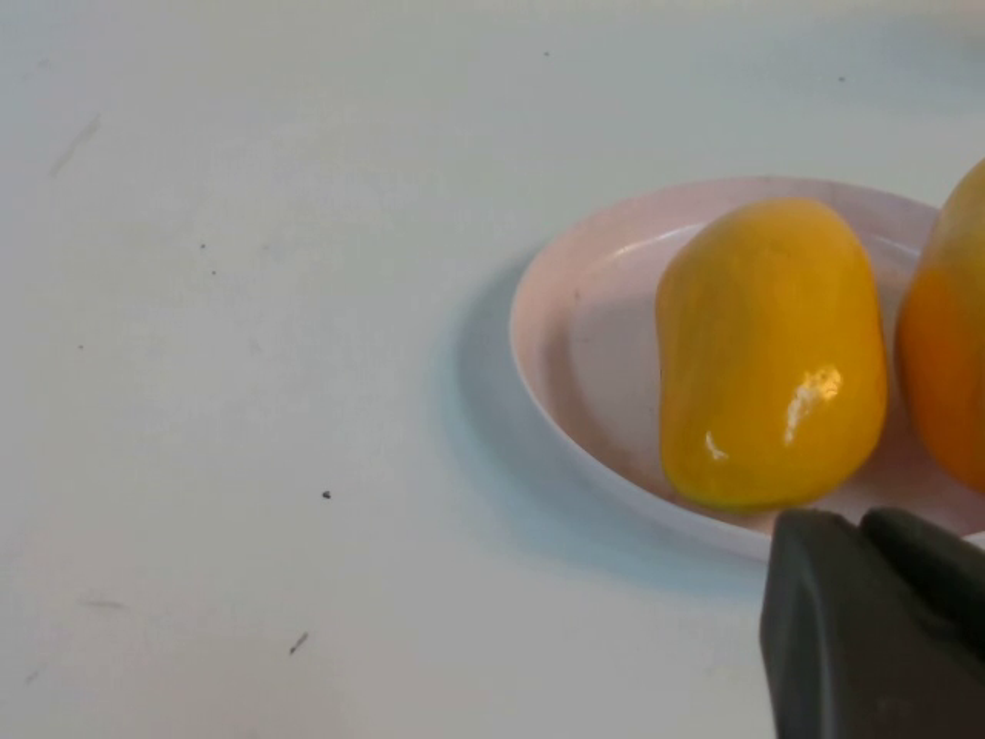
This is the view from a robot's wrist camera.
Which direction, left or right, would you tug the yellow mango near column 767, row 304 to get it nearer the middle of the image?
Left
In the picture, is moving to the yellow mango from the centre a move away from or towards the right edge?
Towards
